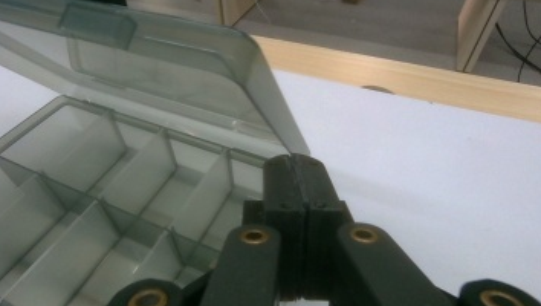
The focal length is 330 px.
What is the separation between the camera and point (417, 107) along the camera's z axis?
11.87 inches

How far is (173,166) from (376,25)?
6.189ft

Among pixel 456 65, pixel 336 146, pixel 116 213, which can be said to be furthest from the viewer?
pixel 456 65

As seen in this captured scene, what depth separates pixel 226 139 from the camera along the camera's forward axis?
0.709ft

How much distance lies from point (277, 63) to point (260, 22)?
1613 millimetres

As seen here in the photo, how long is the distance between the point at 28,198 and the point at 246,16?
1.929 meters

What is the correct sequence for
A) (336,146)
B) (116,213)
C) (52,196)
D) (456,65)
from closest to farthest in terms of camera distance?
(116,213), (52,196), (336,146), (456,65)

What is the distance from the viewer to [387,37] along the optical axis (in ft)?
5.786

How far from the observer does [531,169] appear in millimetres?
253

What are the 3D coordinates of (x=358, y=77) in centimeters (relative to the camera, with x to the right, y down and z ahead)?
(9.7, -8.4, 37.4)

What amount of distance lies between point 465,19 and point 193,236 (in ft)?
6.349

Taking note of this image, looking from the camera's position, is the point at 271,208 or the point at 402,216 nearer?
the point at 271,208

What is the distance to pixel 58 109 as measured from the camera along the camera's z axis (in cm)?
24.5

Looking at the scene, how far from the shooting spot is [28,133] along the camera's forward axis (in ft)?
0.745

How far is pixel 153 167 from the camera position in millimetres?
223

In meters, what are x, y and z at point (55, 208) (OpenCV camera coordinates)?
(-0.142, 0.037, 0.213)

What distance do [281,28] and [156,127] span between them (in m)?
1.738

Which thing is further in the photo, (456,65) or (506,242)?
(456,65)

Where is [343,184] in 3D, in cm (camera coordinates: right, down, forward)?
(5.3, 2.3, 24.3)

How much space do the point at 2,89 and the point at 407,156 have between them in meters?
0.389

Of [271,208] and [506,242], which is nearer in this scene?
[271,208]

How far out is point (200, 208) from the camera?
0.646 ft

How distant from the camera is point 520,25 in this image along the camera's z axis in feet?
5.818
